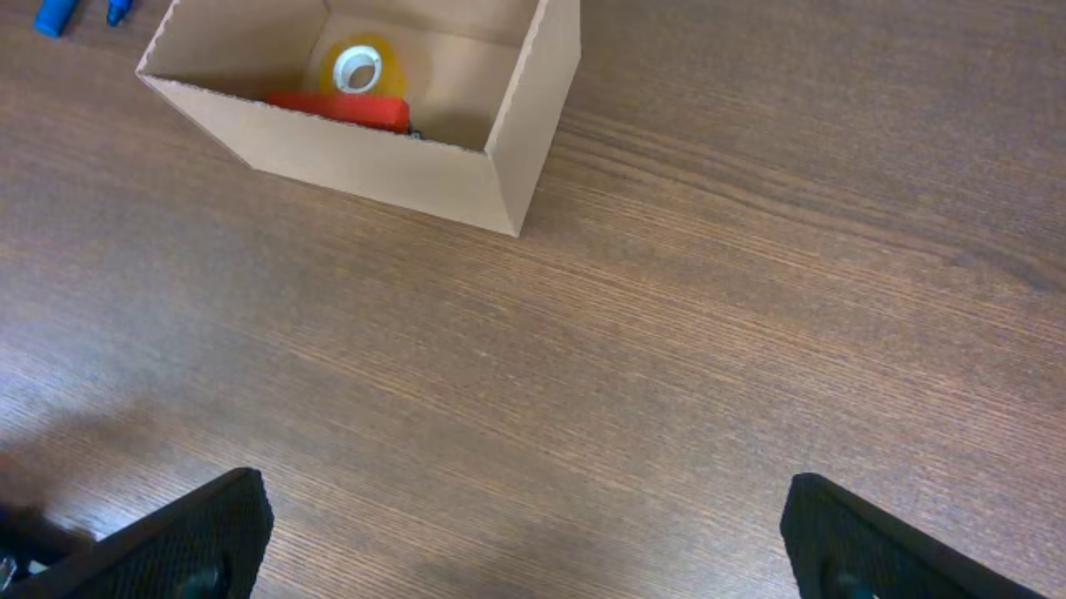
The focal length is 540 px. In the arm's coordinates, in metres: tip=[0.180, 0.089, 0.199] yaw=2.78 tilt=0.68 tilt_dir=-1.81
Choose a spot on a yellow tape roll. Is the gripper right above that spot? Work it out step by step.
Yellow tape roll: pixel (393, 80)
Spot straight below the gripper: (567, 455)
Error right in the picture ≈ -0.112 m
Error up in the picture ≈ 0.241 m
Picture right, in the arm's axes = (cos(yaw), sin(yaw)) = (cos(2.78), sin(2.78)) = (-0.935, 0.354)
Picture up, in the arm's axes = (-sin(yaw), cos(yaw)) = (-0.354, -0.935)
Move = error right × picture right + error up × picture up = -0.112 × (-0.935, 0.354) + 0.241 × (-0.354, -0.935) = (0.019, -0.265) m
Goal = tip + move = (0.180, 0.089) + (0.019, -0.265) = (0.199, -0.176) m
Length of the move = √(0.019² + (-0.265)²) = 0.266 m
Lined up (within 0.02 m)? 0.266 ≥ 0.02, so no
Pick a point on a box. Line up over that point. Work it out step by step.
Box: pixel (487, 50)
Spot straight below the gripper: (567, 455)
Error right in the picture ≈ -0.051 m
Error up in the picture ≈ 0.265 m
Picture right, in the arm's axes = (cos(yaw), sin(yaw)) = (cos(2.78), sin(2.78)) = (-0.935, 0.354)
Picture up, in the arm's axes = (-sin(yaw), cos(yaw)) = (-0.354, -0.935)
Move = error right × picture right + error up × picture up = -0.051 × (-0.935, 0.354) + 0.265 × (-0.354, -0.935) = (-0.046, -0.266) m
Goal = tip + move = (0.180, 0.089) + (-0.046, -0.266) = (0.134, -0.177) m
Length of the move = √((-0.046)² + (-0.266)²) = 0.270 m
Lined up already (within 0.02 m)? 0.270 ≥ 0.02, so no
